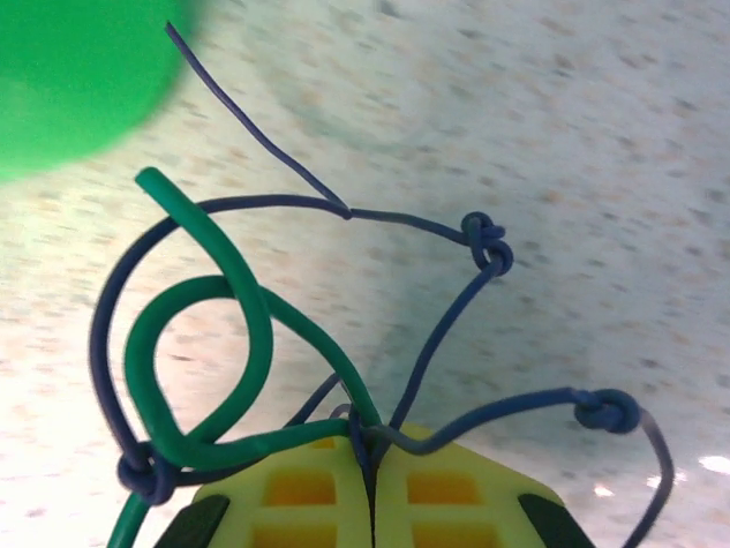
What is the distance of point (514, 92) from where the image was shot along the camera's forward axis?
9.9 centimetres

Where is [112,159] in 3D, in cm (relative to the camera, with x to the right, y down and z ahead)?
(-7.1, -3.2, 12.6)

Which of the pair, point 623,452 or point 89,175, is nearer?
point 623,452

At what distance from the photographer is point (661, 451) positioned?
9.7cm

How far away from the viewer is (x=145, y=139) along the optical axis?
123 millimetres

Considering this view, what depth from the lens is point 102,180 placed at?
0.128m

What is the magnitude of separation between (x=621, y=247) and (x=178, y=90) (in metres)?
0.115

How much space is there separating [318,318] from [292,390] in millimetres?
21

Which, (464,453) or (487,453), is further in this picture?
(487,453)

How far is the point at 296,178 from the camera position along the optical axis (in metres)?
0.113

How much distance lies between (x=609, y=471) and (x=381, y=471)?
62 millimetres

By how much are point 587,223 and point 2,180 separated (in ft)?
0.539

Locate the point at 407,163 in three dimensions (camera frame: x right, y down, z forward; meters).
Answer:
(0.010, -0.026, 0.106)

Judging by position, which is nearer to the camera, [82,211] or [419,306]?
[419,306]

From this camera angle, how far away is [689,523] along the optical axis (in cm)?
9.6

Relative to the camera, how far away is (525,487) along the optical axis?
64 millimetres

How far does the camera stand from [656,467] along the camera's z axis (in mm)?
97

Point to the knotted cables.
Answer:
(285, 331)
